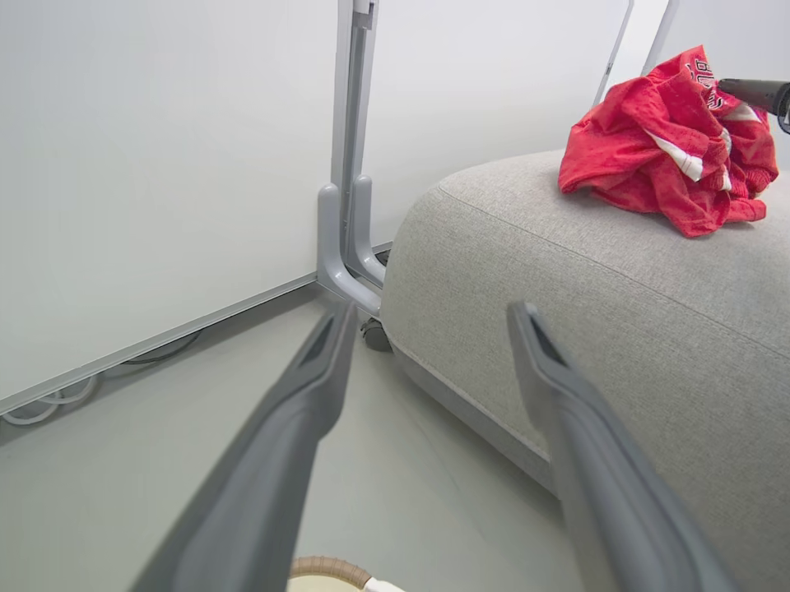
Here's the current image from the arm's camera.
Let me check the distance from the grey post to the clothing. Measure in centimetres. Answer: Around 48.4 cm.
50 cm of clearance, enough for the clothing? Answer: Yes.
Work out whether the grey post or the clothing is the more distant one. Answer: The grey post.
